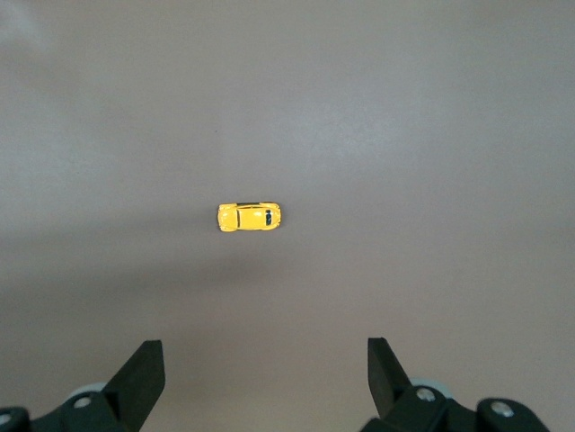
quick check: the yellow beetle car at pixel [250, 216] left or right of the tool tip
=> Left.
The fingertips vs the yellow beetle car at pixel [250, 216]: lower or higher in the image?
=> Lower.
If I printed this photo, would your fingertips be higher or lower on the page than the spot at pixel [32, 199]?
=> Lower.
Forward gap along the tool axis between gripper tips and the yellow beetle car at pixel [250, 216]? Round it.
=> 40 cm.
